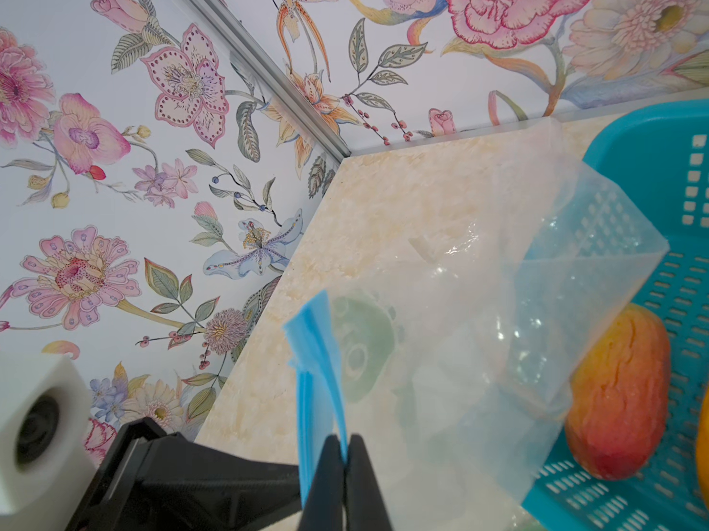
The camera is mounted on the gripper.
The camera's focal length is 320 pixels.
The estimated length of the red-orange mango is 11 cm.
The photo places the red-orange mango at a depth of 20 cm.
